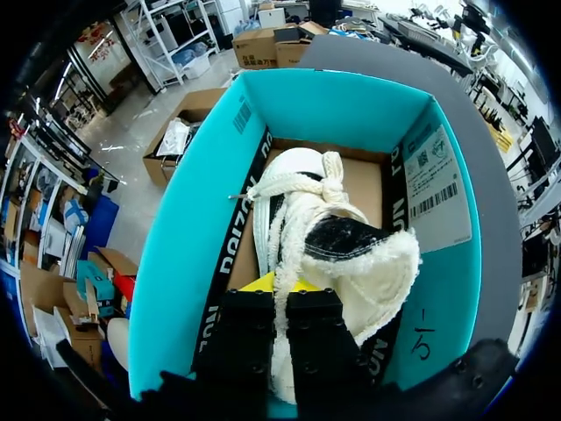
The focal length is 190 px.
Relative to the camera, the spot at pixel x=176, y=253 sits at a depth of 117 mm.
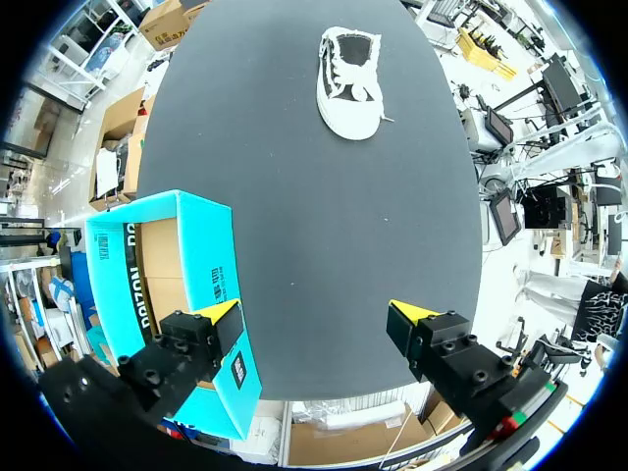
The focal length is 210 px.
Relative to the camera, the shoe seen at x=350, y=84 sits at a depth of 246 mm.
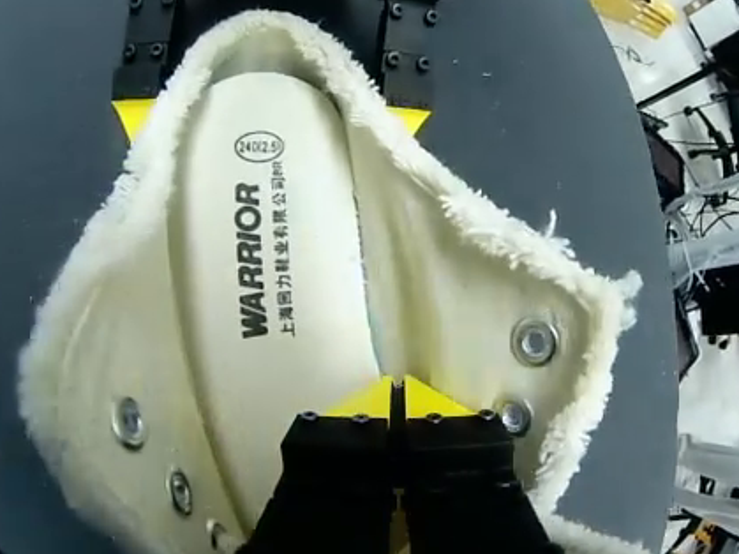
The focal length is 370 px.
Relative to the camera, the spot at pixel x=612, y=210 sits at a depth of 193 mm.
